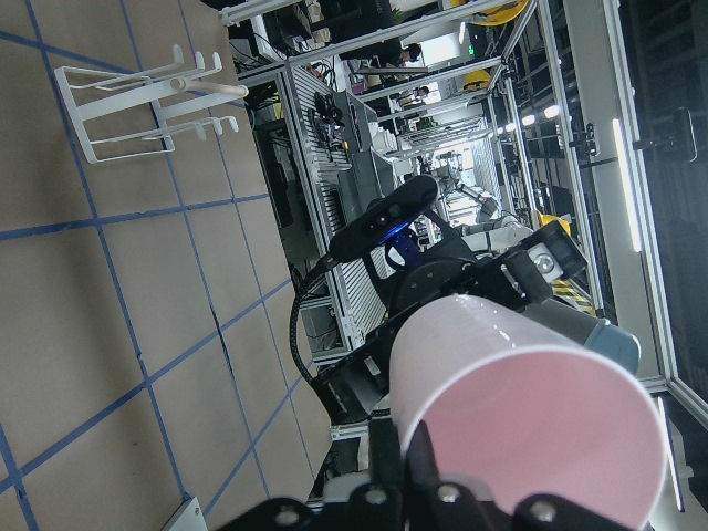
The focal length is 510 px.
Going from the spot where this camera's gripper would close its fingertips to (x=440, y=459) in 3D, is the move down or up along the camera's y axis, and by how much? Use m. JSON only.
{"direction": "down", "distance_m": 0.020}

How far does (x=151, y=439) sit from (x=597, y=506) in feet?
2.276

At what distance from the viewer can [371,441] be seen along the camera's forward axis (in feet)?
0.470

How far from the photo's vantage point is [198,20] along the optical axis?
3.872 ft

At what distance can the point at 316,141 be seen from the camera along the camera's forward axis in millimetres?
2041

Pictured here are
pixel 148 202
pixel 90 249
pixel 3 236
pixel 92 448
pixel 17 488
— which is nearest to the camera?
pixel 17 488

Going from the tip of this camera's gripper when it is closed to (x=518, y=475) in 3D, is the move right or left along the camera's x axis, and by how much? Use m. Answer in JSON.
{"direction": "right", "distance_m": 0.048}

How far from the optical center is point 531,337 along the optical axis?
0.494ft

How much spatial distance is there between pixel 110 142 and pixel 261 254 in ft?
1.760

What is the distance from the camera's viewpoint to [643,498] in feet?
0.500

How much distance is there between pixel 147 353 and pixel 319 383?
0.569m

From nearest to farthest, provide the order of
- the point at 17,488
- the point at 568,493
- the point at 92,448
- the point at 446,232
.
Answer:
the point at 568,493
the point at 446,232
the point at 17,488
the point at 92,448

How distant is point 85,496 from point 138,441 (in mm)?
111

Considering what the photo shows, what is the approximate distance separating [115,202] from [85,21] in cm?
28.4

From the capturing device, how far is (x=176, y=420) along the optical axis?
79.4 centimetres

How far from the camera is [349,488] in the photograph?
14.0 cm

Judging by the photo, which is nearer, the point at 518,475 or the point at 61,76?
the point at 518,475

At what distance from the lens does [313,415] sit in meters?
1.386

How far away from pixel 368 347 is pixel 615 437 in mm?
134

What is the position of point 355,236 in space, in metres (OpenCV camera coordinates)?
(-0.001, -0.020, 0.333)

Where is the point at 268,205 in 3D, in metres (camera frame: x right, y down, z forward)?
(-0.239, -0.168, 1.381)

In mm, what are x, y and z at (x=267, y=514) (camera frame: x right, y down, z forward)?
(-18, 51, 105)

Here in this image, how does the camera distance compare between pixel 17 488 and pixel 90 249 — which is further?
pixel 90 249

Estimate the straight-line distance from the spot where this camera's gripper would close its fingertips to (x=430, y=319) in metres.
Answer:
0.055

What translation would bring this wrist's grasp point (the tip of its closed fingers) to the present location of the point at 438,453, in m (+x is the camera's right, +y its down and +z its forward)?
(0.021, 0.019, 0.050)

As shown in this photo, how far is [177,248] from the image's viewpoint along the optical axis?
898 millimetres
